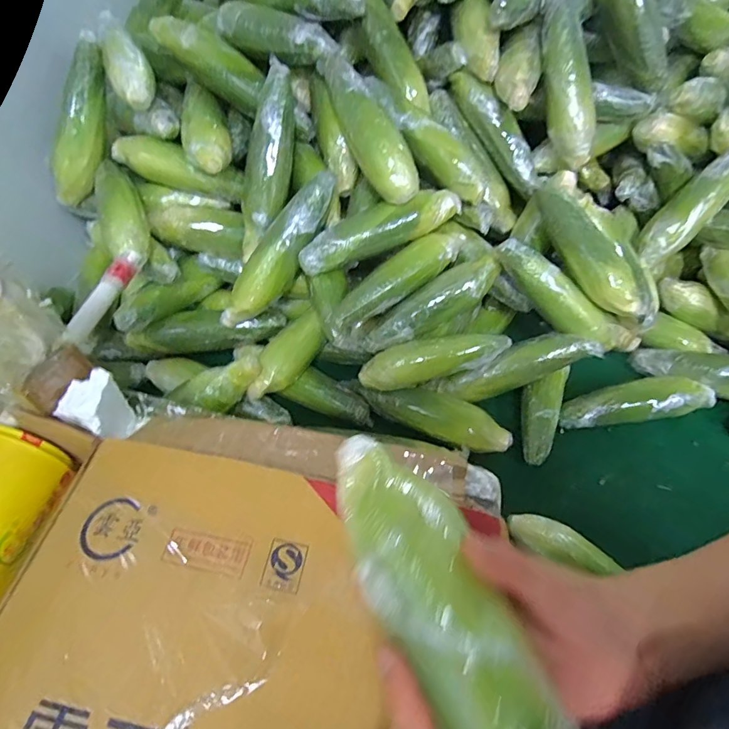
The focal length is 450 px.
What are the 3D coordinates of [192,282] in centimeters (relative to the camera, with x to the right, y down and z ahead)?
(-27.3, -13.0, 71.9)

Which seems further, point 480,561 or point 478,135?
point 478,135

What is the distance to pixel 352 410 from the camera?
67.7 cm

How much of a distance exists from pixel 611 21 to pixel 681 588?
79.9 cm

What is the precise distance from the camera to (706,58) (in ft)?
2.46

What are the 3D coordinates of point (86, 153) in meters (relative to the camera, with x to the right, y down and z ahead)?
(-0.424, -0.323, 0.692)

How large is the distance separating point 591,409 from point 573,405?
1.02 inches

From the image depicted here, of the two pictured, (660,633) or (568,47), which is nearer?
(660,633)

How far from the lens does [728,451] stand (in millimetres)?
678

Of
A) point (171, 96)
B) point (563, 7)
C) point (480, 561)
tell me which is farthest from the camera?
point (171, 96)

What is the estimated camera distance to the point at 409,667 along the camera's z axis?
0.663 feet

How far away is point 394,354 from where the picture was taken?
2.134 ft

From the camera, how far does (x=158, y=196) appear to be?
73.2cm

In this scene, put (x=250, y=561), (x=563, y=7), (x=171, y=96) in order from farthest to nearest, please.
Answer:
(x=171, y=96)
(x=563, y=7)
(x=250, y=561)

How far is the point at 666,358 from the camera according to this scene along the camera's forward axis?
71.6cm

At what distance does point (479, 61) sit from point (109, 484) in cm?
71.7

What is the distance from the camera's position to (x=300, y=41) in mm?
644

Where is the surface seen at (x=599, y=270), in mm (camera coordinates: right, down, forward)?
(325, -131, 626)

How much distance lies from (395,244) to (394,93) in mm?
223

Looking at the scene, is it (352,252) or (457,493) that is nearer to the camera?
(457,493)

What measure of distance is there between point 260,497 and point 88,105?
676 mm

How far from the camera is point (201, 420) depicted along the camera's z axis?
1.360ft

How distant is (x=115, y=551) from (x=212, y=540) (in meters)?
0.07
